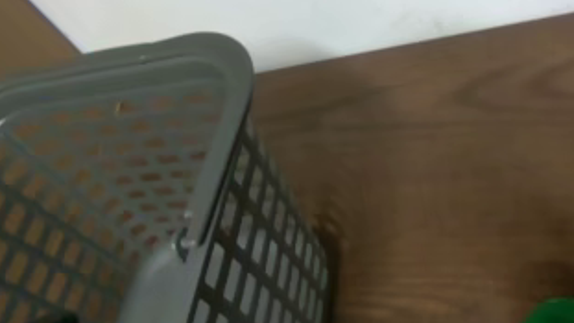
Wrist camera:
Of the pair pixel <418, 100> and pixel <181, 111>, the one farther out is pixel <418, 100>.
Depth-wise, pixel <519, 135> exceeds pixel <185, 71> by 14.8 cm.
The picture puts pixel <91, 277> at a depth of 62.8 cm.
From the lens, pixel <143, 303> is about 66.5 cm away.
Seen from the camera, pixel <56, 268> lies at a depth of 59.4 cm.
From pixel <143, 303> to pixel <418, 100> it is 37.4 cm.
